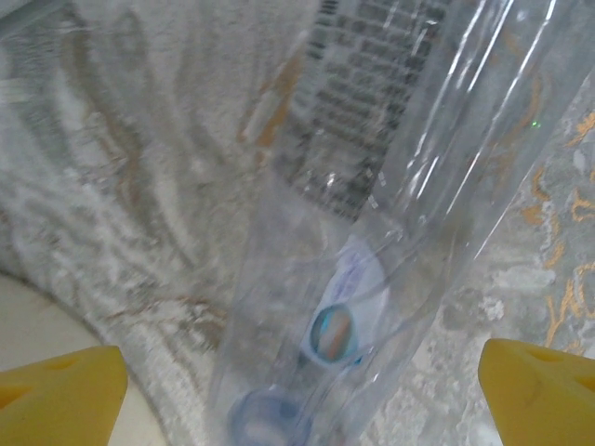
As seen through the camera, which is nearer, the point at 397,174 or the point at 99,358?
the point at 99,358

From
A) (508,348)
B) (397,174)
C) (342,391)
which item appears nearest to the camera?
(508,348)

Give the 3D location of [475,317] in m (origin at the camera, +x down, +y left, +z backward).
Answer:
(0.033, -0.062, -0.126)

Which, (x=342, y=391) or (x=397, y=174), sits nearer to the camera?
(x=397, y=174)

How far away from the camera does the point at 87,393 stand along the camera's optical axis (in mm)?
79

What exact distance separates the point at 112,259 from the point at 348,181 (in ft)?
0.41

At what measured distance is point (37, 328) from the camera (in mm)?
187

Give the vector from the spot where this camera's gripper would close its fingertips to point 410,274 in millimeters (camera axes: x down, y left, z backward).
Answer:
(-17, -39, -35)

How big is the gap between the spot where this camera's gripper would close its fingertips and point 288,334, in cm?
6.6

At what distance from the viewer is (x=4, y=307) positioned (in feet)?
0.64

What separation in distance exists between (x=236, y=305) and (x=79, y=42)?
0.402ft

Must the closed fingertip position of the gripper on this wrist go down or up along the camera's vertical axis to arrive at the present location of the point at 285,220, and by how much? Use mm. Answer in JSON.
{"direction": "up", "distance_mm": 36}

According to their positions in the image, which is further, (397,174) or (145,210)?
(145,210)

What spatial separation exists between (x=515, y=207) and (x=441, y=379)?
73mm

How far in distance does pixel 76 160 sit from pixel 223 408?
144 mm

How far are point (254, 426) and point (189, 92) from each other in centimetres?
16.6

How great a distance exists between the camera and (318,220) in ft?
0.43

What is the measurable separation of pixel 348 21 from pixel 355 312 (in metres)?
0.10

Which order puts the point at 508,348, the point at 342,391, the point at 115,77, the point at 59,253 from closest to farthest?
the point at 508,348, the point at 115,77, the point at 342,391, the point at 59,253

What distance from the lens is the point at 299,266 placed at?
143 millimetres

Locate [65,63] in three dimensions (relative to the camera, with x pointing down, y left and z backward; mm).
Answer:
(-64, 93, -144)

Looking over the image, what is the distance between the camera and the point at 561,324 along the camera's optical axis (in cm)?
11.7

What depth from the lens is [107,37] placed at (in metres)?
0.13

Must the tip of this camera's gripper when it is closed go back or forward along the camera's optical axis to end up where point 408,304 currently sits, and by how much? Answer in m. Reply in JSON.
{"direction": "forward", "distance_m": 0.040}

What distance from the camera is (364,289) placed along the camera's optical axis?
0.449ft

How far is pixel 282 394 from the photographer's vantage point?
17.3cm

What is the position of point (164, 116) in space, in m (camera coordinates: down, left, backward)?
(-0.041, 0.051, -0.138)
